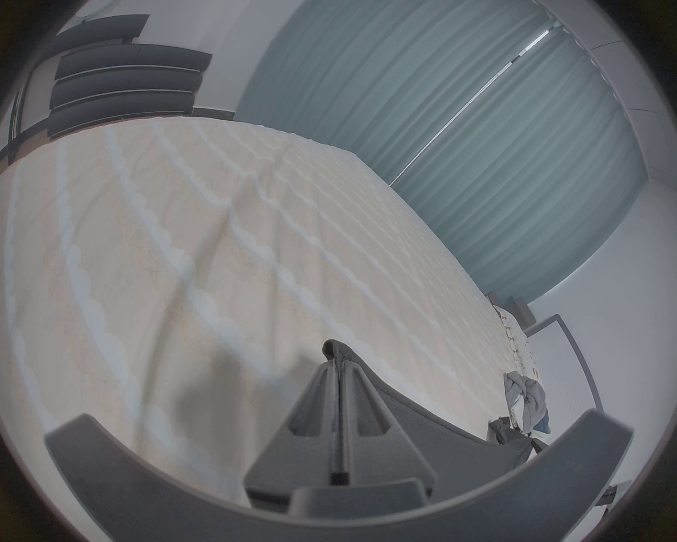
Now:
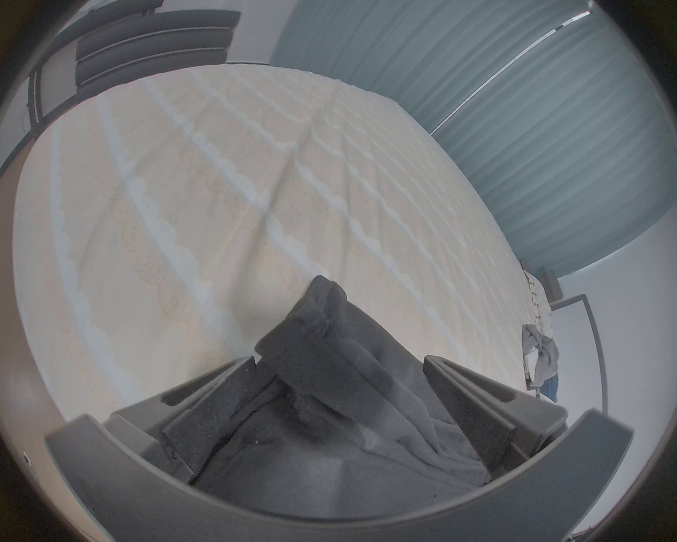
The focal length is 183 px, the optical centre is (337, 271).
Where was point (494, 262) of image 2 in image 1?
[468, 321]
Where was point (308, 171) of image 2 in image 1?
[212, 301]
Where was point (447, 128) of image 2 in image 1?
[407, 176]
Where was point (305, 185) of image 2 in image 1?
[204, 333]
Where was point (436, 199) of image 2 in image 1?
[401, 274]
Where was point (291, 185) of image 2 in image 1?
[181, 338]
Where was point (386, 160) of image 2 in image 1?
[340, 239]
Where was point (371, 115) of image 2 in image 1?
[326, 174]
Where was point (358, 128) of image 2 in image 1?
[306, 197]
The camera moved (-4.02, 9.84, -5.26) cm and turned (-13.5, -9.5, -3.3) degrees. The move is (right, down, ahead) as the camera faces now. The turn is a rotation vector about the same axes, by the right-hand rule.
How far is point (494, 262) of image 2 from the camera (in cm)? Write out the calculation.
Match in image 1: (468, 321)
Lens distortion: too large to triangulate
Depth by eye ≈ 47.0 cm
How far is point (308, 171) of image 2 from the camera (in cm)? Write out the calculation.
Match in image 1: (212, 301)
Lens distortion: too large to triangulate
Depth by eye ≈ 18.7 cm
